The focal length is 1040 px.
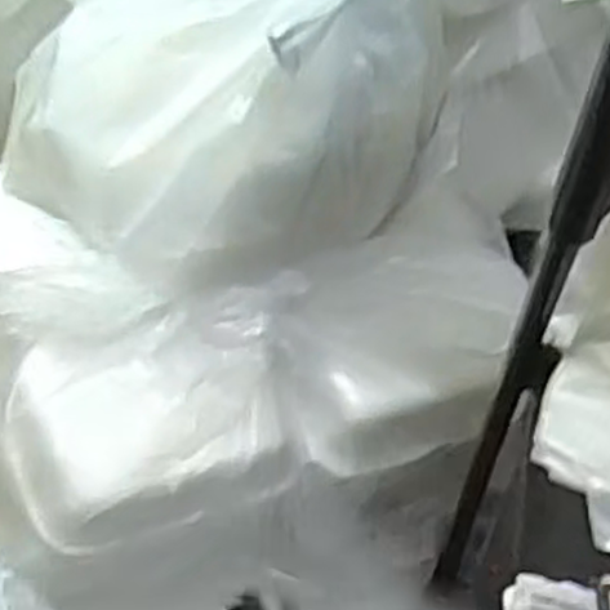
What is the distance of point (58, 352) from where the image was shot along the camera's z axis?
0.647 metres

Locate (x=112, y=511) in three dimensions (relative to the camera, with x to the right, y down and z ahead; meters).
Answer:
(-0.117, 0.126, 0.627)

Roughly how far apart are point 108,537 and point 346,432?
18.2 cm

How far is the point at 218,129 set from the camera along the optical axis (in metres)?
0.618

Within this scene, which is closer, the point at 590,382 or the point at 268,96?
the point at 590,382

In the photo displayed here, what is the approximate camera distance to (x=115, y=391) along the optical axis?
0.621 m

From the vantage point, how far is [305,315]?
0.724 meters

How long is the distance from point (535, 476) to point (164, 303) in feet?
0.861

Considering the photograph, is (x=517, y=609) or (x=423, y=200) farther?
(x=423, y=200)

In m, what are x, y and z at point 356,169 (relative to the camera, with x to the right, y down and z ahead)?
(0.033, -0.085, 0.670)

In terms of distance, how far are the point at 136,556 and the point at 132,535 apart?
0.044ft

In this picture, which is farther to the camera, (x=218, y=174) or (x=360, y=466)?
(x=360, y=466)

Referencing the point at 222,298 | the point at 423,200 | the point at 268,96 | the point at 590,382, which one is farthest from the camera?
the point at 423,200

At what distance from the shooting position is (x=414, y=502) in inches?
30.90

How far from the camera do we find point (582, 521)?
0.504 meters

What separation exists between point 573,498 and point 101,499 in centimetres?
28.2

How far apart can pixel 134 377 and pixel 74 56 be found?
0.192 meters

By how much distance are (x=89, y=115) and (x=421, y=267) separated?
228mm

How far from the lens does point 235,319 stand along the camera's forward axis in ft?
2.208

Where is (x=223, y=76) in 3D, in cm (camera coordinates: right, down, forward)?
(-4.6, -12.9, 61.0)

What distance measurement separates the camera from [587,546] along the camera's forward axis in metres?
0.496

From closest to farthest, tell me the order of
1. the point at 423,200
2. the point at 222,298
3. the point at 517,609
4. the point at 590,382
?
the point at 517,609
the point at 590,382
the point at 222,298
the point at 423,200

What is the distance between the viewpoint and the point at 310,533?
70.9 cm
